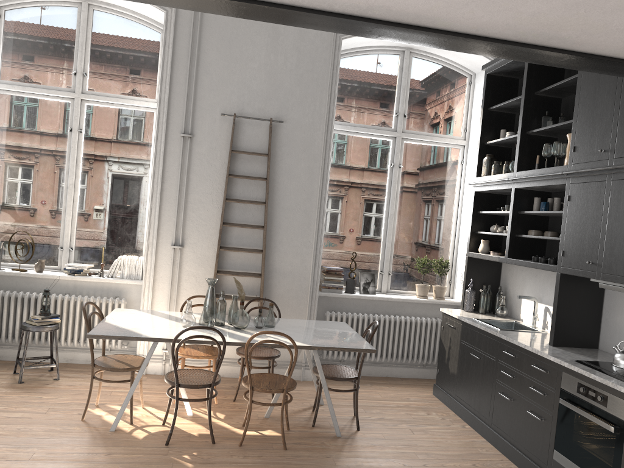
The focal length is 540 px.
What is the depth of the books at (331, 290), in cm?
629.5
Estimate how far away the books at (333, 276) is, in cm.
630.3
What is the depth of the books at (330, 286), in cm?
629.2
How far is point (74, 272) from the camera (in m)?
5.81
